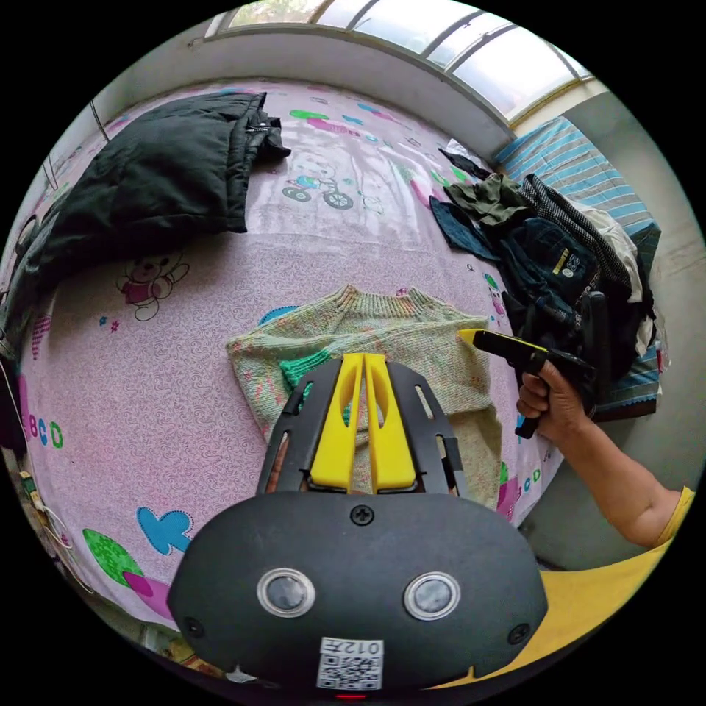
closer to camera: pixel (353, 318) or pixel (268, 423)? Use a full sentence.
Weighing pixel (353, 318) against pixel (268, 423) for camera distance, the nearer is pixel (268, 423).

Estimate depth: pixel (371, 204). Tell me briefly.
The depth at pixel (371, 204) is 38.6 centimeters.

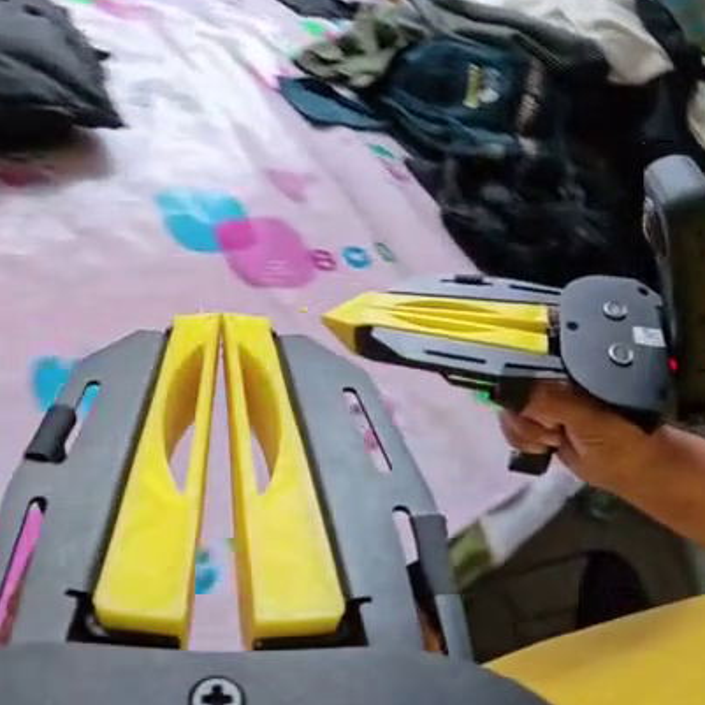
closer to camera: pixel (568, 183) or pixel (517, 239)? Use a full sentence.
Weighing pixel (568, 183) against pixel (517, 239) for camera distance, the nearer is pixel (517, 239).

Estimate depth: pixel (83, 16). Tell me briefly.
The depth at pixel (83, 16) is 89.7 centimeters.

